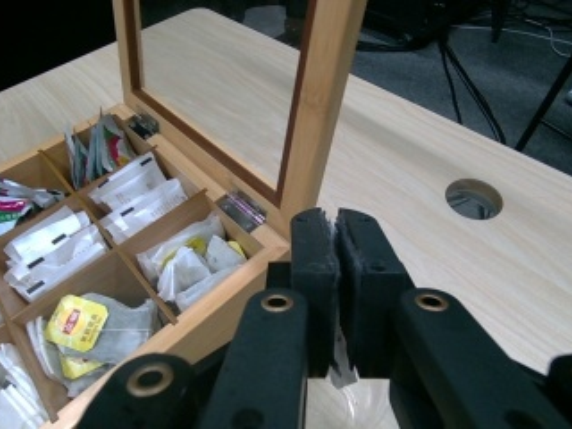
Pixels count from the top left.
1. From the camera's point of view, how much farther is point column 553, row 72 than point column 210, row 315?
128.9 centimetres
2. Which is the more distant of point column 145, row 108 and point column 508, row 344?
point column 145, row 108
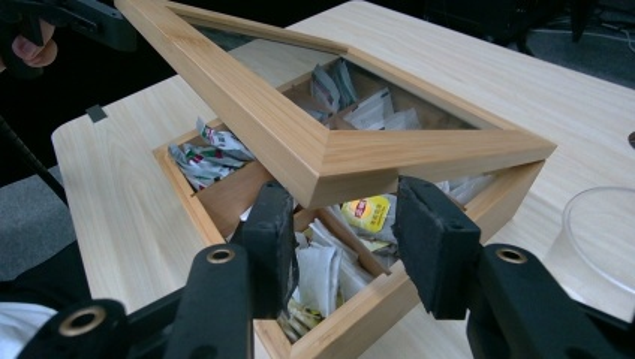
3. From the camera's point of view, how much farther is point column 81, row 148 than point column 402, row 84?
12.2 centimetres
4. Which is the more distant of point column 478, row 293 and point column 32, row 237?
point column 32, row 237
